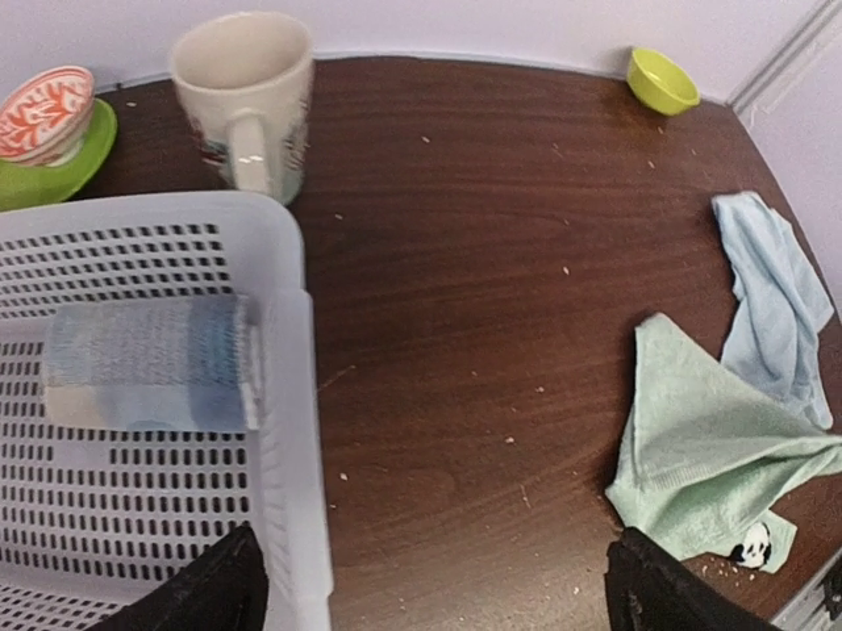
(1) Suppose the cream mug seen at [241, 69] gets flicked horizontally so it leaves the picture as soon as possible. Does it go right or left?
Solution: left
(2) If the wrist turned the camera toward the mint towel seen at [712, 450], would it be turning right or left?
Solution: right
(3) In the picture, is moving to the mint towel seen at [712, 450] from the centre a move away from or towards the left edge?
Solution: away from
